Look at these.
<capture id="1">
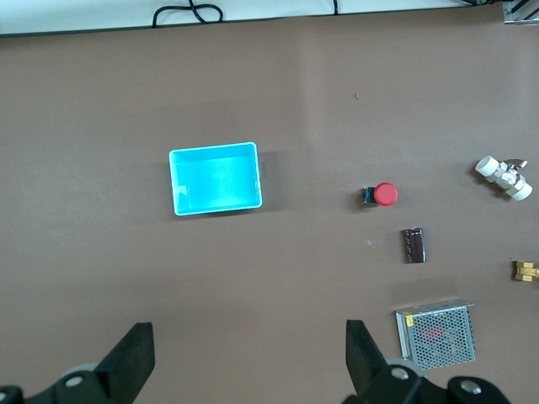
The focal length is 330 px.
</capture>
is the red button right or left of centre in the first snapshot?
right
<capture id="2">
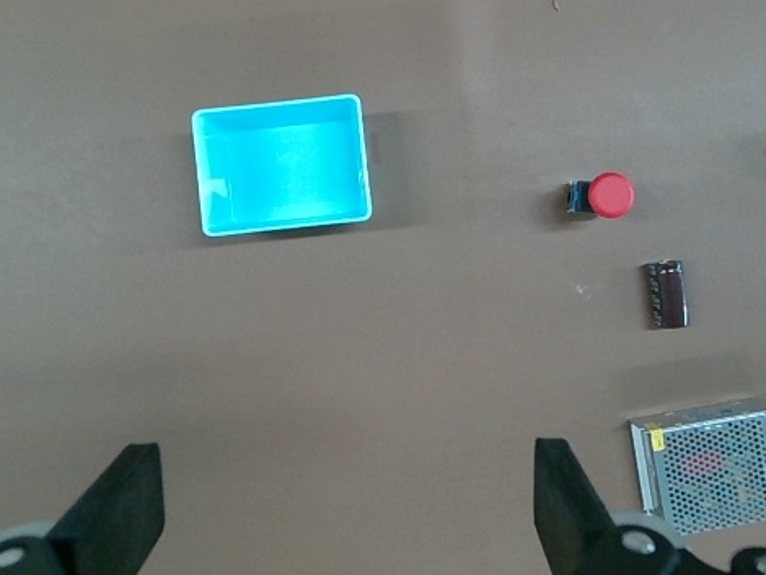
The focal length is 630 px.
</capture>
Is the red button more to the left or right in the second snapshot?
right
